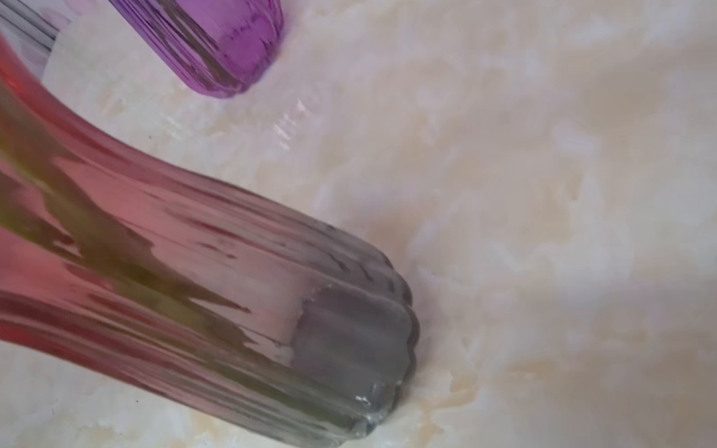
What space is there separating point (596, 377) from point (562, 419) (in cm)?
2.1

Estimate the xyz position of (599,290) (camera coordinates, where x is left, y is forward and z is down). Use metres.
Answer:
(-0.104, 0.193, 0.028)

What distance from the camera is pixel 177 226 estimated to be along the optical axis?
0.134 meters

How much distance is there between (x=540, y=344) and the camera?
19.7 cm

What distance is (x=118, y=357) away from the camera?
0.128m

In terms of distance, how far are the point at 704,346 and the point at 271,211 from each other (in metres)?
0.168

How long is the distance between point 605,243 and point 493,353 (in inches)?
2.62

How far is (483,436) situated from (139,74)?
512mm

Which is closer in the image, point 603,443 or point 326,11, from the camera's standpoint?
point 603,443

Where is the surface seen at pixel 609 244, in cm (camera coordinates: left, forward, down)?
(-11.0, 19.9, 0.9)

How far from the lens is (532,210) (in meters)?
0.224

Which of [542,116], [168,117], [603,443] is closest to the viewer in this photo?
[603,443]

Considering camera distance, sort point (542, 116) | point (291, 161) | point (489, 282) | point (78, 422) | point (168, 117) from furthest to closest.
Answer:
point (168, 117) → point (78, 422) → point (291, 161) → point (542, 116) → point (489, 282)

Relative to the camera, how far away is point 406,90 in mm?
299

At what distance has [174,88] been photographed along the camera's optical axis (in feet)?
1.549

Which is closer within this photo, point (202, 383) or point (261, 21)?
point (202, 383)

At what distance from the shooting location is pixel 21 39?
30.35 inches

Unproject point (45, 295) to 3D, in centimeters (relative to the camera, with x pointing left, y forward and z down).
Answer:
(7.7, 10.8, 1.7)

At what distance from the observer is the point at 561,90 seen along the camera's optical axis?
0.241m

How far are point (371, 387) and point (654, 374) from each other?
113mm

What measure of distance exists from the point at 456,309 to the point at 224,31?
266 millimetres

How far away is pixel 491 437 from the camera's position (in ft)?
0.628

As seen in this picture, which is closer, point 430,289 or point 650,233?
point 650,233
